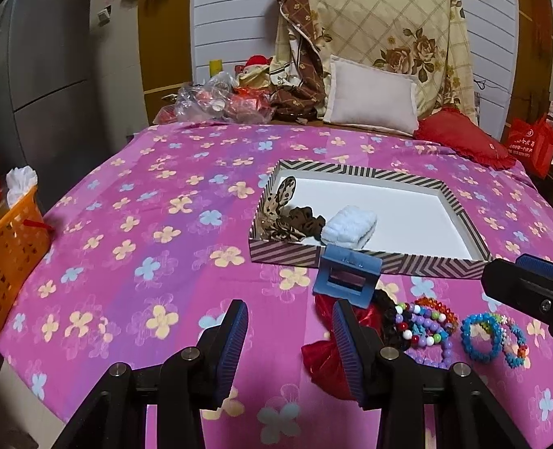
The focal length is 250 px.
Operator: In the actual world, the surface at <254, 260> is how far from the surface at <268, 325>?
Robot: ~8.9 centimeters
Operator: Can you tell me which is farther away, the surface at <254, 260> or the surface at <268, 325>?
Robot: the surface at <254, 260>
Operator: Give me the depth of the surface at <283, 44>.
Robot: ~91.6 centimeters
